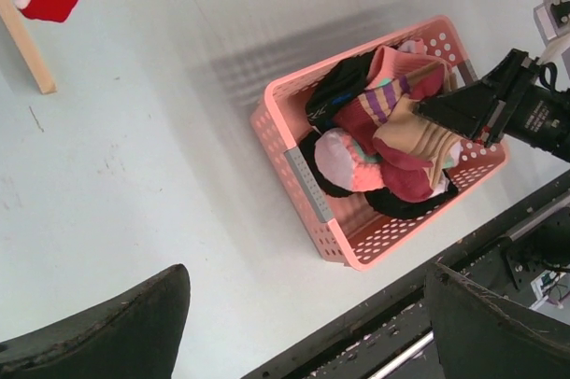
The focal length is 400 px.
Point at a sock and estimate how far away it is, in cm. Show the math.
Position in the image: (342, 84)
Endpoints: (311, 123), (368, 52)
Apparent size = sqrt((368 - 311)^2 + (123 - 52)^2) = 91 px
Physical size: about 10.4 cm
Depth = focal length * physical size / apparent size = 400 * 10.4 / 91 = 45.7 cm
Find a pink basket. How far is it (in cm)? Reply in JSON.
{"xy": [279, 121], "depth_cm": 38.4}
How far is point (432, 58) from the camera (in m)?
0.474
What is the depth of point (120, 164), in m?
0.394
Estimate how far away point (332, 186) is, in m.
0.470
